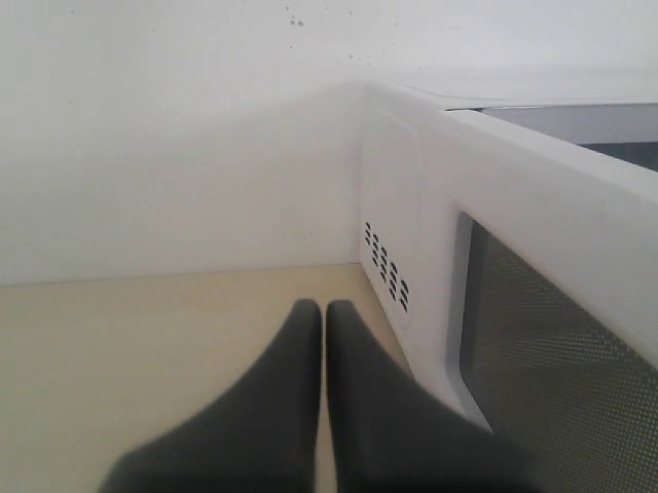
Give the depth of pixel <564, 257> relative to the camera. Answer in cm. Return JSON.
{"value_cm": 20.8}
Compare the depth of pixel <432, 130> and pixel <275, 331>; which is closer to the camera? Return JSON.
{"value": "pixel <432, 130>"}
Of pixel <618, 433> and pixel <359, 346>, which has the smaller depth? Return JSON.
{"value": "pixel <359, 346>"}
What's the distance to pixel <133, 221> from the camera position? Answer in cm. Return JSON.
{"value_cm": 63.7}
